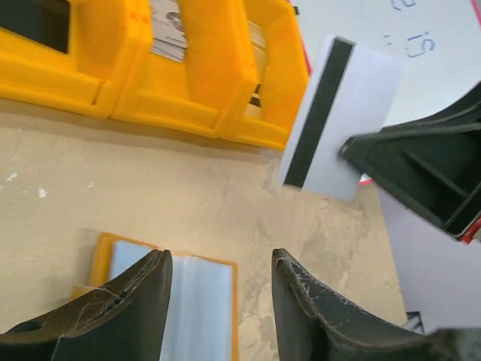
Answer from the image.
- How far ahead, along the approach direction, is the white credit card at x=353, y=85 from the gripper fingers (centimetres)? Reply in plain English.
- About 9.8 centimetres along the axis.
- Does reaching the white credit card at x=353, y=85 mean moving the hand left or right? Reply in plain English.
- Going by the photo, right.
